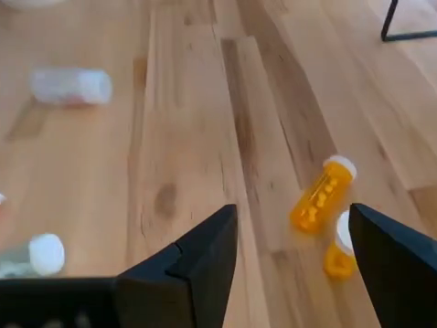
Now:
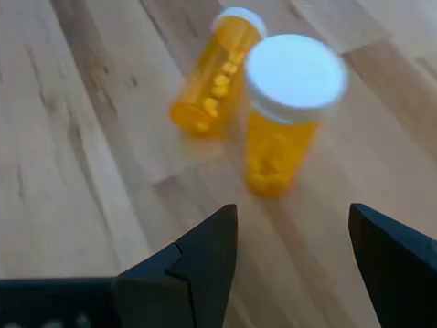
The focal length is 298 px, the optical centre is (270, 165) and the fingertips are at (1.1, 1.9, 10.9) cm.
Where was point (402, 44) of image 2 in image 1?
out of view
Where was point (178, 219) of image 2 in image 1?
[281, 276]
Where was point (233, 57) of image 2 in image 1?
[332, 182]
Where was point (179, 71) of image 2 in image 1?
[298, 185]
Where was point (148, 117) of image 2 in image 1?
[275, 210]
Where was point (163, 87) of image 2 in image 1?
[287, 192]
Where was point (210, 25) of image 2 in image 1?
[322, 163]
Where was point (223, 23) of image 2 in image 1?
[330, 164]
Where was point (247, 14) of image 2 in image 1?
[346, 162]
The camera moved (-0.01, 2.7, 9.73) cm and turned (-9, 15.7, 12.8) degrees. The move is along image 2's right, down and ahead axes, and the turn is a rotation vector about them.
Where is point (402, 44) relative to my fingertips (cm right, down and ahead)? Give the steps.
Same point in image 1: out of view, so can't triangulate
Depth by eye: about 18.7 cm
Right of the camera: about 8.4 cm
Down from the camera: about -7.7 cm
From the fingertips = (right, down, depth) - fingertips = (8.4, -7.7, 18.7) - (1.1, 1.9, 10.9) = (7.3, -9.6, 7.8) cm
Is that point where the fingertips would close? no
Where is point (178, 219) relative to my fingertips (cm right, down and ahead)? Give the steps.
Same point in image 1: (281, 276)
Lens distortion: small
Corrected for the turn = (281, 276) rotated by (9, -15.7, -12.8) degrees = (219, 231)
Parallax in x = 219 - 178 = 41 px
Pixels from centre = 219 - 270 = -51 px
Depth = (focal length * move right - pixels from centre * move ahead) / parallax = (298 * (-0.01) - (-51) * 9.73) / 41 = (-2.98 - (-496.23)) / 41 = 493.25 / 41 = 12.0 cm
Right of the camera = (x - centre x) * depth / focal length = (178 - 270) * 12.0 / 298 = -3.7 cm
Down from the camera = (y - centre y) * depth / focal length = (219 - 165) * 12.0 / 298 = 2.2 cm
From the fingertips = (right, down, depth) - fingertips = (-3.7, 2.2, 12.0) - (1.1, 1.9, 10.9) = (-4.8, 0.3, 1.1) cm
Is that point where the fingertips would close? maybe
